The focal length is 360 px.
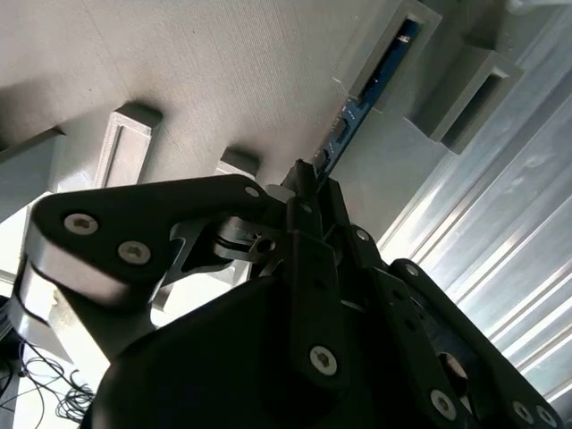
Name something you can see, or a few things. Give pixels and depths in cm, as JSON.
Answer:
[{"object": "grey holder block", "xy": [369, 56], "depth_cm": 11.9}, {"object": "ram stick", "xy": [357, 108], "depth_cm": 12.9}]

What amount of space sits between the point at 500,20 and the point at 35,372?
1.90 meters

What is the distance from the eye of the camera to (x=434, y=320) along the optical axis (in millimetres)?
107

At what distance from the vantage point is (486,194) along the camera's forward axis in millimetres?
176

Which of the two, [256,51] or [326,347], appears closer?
[326,347]

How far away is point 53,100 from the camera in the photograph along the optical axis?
6.07 inches

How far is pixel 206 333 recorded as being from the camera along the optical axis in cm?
6.7

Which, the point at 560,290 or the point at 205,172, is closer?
the point at 205,172

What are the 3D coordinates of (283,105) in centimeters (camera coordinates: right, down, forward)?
(0.0, -4.5, 15.2)

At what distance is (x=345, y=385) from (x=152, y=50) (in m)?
0.14

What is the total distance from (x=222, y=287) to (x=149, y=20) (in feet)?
0.47

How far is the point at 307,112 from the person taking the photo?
153 mm

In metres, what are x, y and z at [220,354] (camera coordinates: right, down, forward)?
(-0.012, 0.026, 0.065)

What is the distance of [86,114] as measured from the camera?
0.16 metres

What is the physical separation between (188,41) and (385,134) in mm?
91

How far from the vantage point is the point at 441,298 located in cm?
11.3

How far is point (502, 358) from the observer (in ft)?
0.32

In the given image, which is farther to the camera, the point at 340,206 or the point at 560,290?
the point at 560,290
